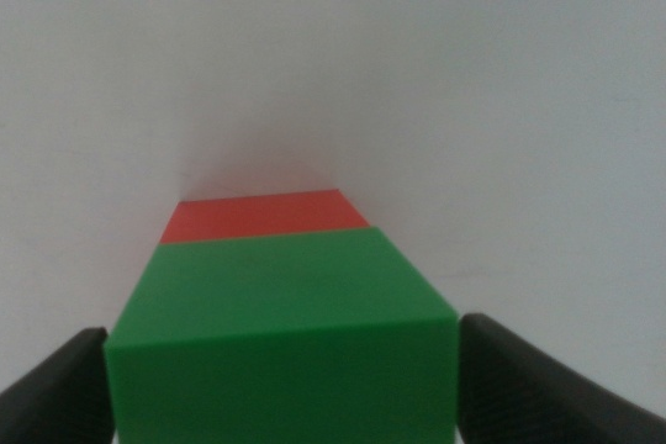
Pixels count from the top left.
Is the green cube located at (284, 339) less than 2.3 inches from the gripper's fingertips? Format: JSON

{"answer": true}

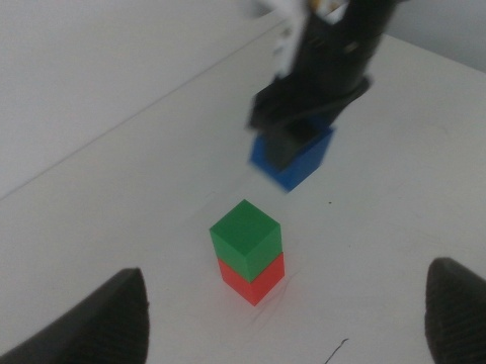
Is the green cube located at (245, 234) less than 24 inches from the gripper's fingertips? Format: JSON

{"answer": true}

